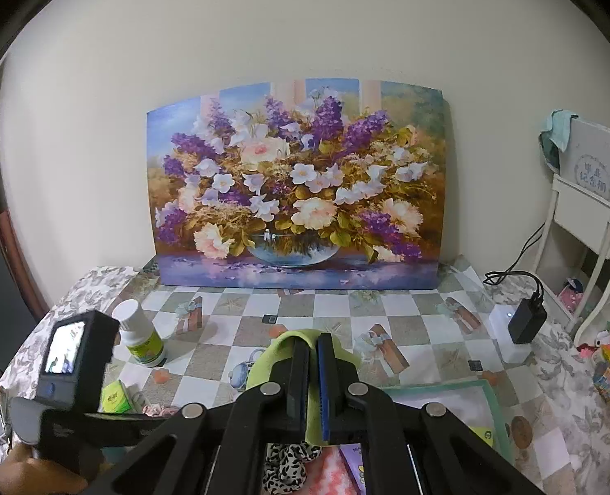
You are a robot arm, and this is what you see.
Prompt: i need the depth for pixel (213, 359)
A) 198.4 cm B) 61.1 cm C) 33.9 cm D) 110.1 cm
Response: C

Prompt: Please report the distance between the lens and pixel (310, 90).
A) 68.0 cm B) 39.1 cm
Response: B

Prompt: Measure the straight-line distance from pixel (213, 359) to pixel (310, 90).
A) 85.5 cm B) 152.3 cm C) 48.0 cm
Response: C

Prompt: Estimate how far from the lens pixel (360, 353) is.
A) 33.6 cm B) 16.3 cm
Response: A

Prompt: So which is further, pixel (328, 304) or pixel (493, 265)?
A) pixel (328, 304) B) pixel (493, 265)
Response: B

